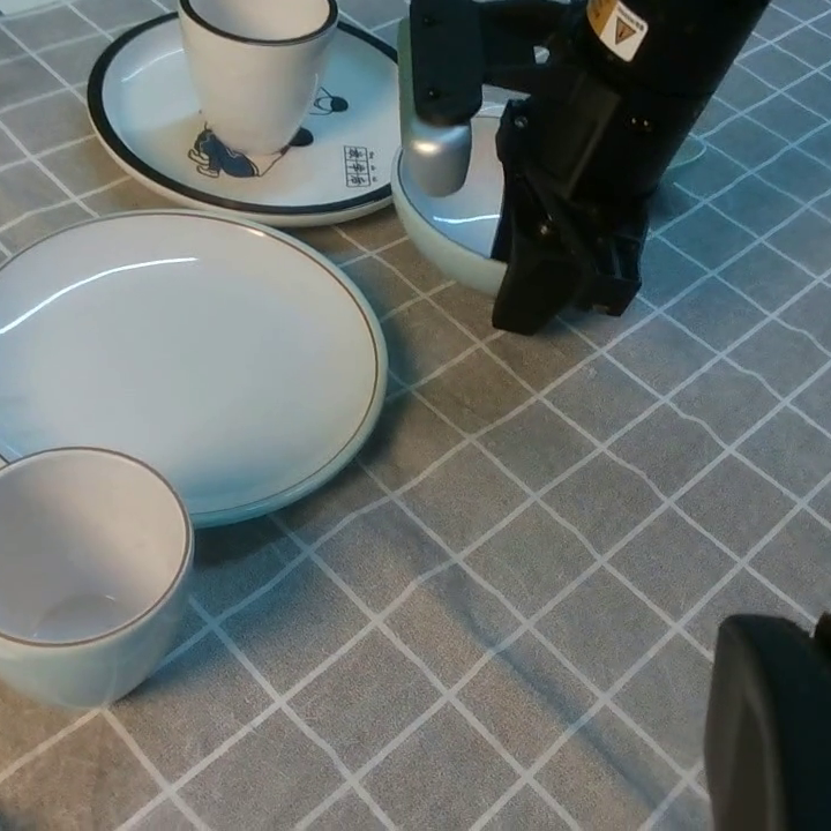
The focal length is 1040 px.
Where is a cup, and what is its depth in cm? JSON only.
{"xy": [66, 549], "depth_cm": 36.1}
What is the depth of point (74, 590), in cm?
37.4
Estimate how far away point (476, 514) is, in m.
0.437
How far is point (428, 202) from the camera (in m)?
0.514
